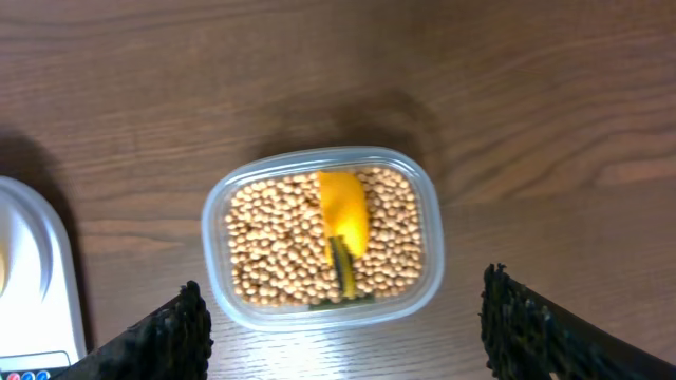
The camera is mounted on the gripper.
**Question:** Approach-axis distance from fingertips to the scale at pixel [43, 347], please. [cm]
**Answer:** 14.0 cm.

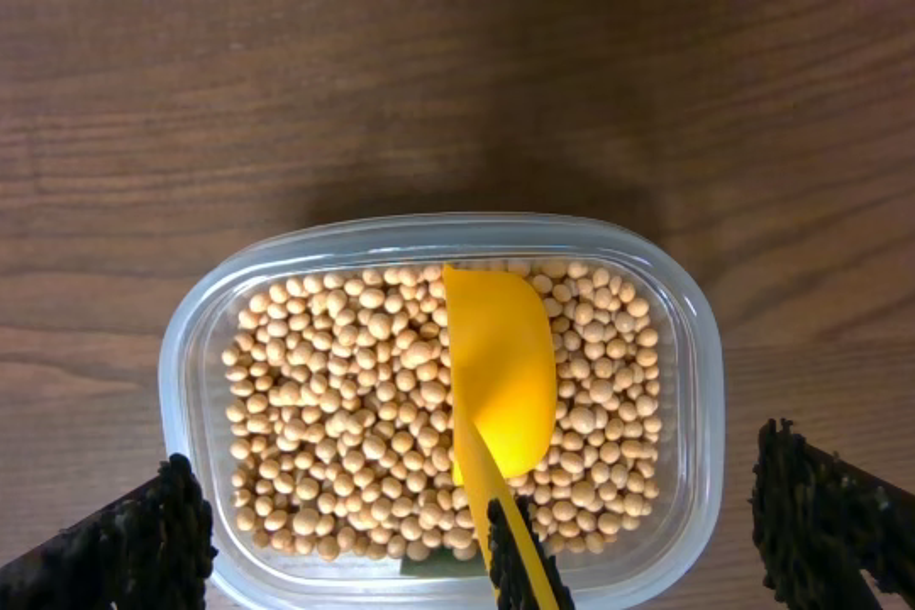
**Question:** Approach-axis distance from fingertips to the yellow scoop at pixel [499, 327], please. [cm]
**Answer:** 6.3 cm.

